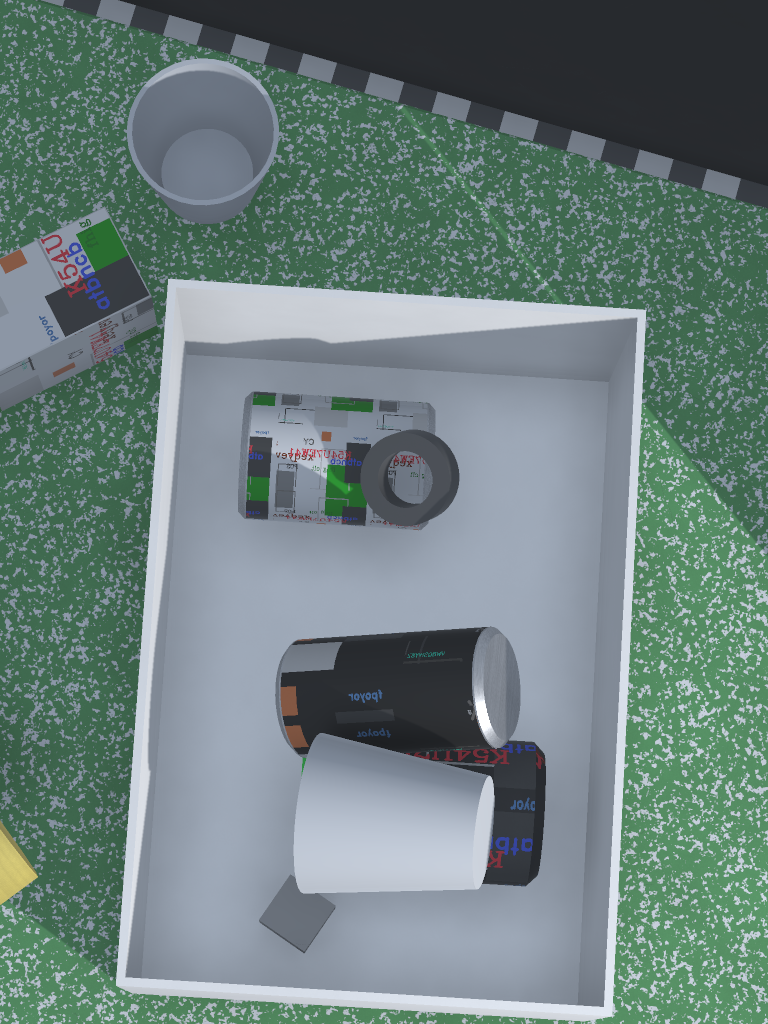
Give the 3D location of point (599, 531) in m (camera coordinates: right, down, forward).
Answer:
(0.127, 0.011, 1.913)

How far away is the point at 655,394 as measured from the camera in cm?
193.1

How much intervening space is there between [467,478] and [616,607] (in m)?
0.174

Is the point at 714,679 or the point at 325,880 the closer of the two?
the point at 325,880

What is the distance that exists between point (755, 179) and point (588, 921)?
1044 millimetres

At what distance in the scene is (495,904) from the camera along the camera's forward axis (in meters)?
1.875

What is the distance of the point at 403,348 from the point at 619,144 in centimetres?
90.3

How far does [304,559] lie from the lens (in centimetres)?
190.6

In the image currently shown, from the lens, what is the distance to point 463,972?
1.868 m

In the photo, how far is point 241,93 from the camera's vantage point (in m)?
1.887

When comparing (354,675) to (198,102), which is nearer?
(354,675)

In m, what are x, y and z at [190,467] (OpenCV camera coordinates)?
(-0.114, -0.026, 1.914)

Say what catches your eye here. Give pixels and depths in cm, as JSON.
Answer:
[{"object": "cube", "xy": [297, 915], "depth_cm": 184.0}]

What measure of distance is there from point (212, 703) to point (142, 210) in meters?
0.300

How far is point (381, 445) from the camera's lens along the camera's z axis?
1819 millimetres

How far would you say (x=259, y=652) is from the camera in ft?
6.221

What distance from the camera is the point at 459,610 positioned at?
6.244ft
